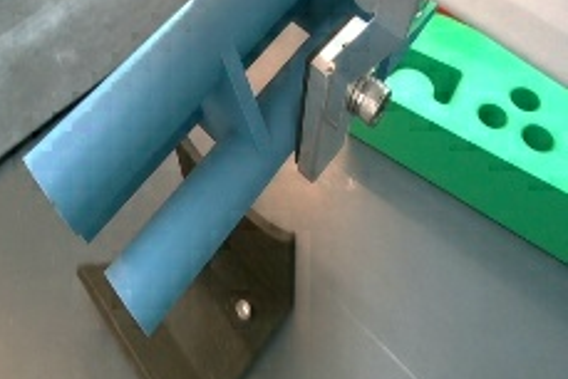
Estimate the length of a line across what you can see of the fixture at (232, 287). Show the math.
Real size ≈ 11.8 cm
Opposite edges: (126, 352), (294, 250)
Size in the image = sqrt((294 - 126)^2 + (352 - 250)^2) = 197 px
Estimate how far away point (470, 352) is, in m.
0.26
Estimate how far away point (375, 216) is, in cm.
32.3
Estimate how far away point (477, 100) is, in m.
0.31
